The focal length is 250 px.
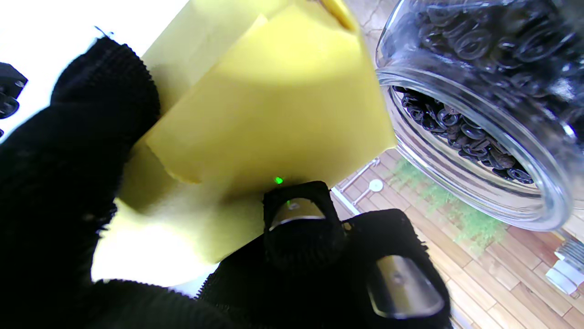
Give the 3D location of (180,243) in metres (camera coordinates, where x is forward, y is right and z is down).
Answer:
(0.092, -0.039, 0.026)

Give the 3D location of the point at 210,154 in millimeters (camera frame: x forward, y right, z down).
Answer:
(74, -22, -5)

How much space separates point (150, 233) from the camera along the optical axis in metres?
0.09

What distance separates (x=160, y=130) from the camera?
2.66 inches

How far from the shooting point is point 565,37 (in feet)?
0.21

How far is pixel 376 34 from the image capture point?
0.35 m

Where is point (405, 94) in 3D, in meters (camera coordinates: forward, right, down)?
(0.137, 0.067, -0.043)

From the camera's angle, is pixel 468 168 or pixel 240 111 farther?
pixel 468 168

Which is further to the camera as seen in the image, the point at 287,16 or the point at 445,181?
the point at 445,181

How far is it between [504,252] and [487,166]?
0.47m

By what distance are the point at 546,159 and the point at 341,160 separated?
0.190ft

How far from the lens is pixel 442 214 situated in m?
0.52

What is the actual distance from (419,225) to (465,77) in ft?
1.73

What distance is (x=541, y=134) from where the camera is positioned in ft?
0.23

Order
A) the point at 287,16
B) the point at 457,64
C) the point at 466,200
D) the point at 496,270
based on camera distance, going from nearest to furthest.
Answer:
the point at 287,16 → the point at 457,64 → the point at 466,200 → the point at 496,270

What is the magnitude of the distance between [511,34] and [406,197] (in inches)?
21.31

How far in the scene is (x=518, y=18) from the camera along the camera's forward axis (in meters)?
0.07

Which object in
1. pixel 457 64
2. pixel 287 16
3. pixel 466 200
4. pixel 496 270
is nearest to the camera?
pixel 287 16

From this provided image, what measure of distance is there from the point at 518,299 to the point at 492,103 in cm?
56.2

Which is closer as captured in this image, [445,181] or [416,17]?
[416,17]

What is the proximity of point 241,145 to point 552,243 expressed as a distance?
0.64 meters

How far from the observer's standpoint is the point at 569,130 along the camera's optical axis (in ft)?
0.23

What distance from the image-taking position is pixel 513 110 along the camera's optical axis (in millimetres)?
71
